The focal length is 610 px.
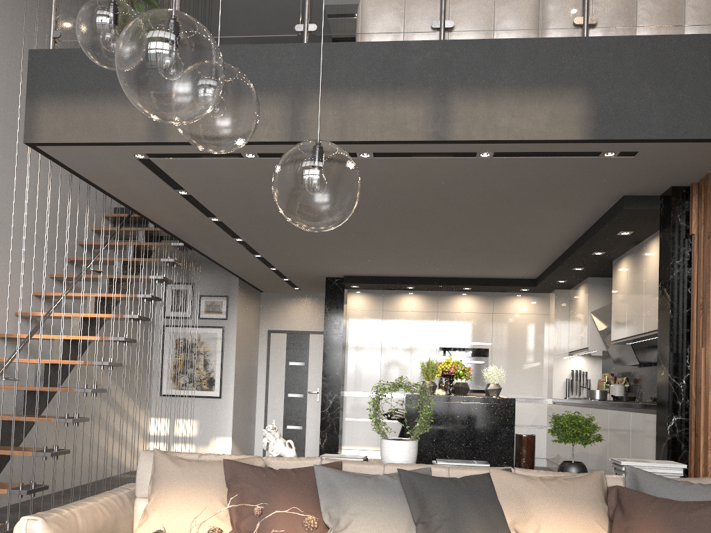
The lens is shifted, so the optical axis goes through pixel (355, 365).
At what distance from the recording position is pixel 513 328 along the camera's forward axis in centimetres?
811

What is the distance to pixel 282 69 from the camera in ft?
12.0

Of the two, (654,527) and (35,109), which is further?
(35,109)

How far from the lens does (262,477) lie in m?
2.83

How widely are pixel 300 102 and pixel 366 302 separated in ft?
15.6

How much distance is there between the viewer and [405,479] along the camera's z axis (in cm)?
283

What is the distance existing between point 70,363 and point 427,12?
146 inches

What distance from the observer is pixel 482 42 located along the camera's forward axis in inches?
139

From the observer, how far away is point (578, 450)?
21.1ft

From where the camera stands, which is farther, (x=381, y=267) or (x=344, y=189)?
(x=381, y=267)

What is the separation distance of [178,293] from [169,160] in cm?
461

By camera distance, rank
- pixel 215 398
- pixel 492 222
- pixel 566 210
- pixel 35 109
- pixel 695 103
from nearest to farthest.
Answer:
pixel 695 103, pixel 35 109, pixel 566 210, pixel 492 222, pixel 215 398

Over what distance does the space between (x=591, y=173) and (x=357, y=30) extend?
5.71ft

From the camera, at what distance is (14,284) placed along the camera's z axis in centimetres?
555

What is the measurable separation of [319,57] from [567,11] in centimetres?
148

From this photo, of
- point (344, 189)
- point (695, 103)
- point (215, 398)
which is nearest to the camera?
point (344, 189)

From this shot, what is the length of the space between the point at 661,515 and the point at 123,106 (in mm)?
3703

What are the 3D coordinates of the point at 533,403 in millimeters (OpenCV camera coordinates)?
(2355, 505, 8038)

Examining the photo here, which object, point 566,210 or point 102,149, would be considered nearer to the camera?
point 102,149

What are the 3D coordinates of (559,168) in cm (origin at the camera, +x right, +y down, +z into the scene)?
(131, -127, 392)

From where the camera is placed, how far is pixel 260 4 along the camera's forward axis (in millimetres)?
3771

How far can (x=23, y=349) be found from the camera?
5.70 metres

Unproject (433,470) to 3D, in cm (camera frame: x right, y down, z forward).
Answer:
(39, 53, 305)
